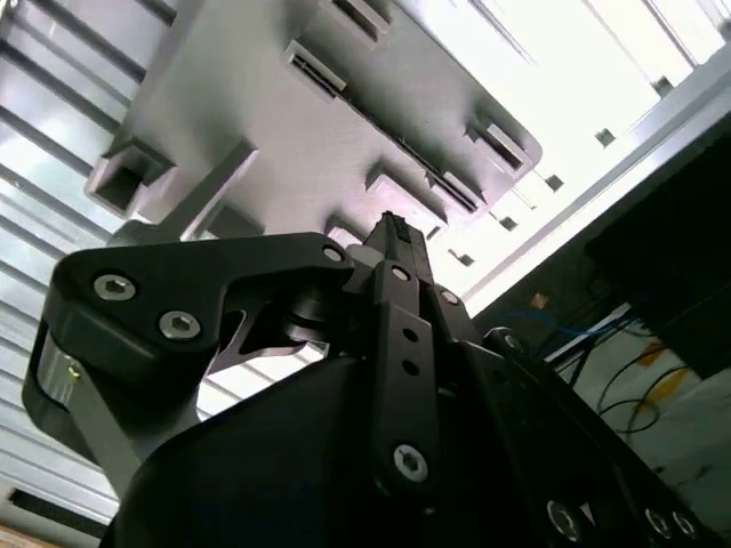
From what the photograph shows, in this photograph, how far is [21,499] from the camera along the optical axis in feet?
1.720

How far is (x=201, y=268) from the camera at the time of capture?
0.294ft

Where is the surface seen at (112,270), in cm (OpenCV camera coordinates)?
(-4.4, 0.0, 7.9)

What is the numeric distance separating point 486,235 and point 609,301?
1177mm

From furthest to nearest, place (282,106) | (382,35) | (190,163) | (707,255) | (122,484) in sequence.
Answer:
(707,255)
(190,163)
(282,106)
(382,35)
(122,484)

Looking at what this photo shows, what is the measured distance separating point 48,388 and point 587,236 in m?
1.303

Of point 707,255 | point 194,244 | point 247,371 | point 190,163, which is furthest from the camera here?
point 707,255

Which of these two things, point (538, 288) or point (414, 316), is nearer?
point (414, 316)

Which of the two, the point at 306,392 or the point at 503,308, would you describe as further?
the point at 503,308

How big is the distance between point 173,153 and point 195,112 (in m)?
0.033

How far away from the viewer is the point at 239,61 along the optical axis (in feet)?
0.852

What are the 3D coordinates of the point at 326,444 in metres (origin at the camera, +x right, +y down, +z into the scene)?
(-0.006, 0.027, 0.070)

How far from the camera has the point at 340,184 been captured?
0.296 meters

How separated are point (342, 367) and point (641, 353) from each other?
54.98 inches

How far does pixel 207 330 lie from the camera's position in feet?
0.253

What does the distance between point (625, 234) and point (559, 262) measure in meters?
0.179

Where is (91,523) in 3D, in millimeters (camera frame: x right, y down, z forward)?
(-332, 310, 546)

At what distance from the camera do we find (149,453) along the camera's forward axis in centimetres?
6.7

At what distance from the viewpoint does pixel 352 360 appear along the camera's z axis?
9.0cm

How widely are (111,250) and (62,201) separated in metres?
0.292

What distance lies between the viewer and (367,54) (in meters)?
0.255

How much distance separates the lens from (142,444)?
0.222ft

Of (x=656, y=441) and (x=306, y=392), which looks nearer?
(x=306, y=392)
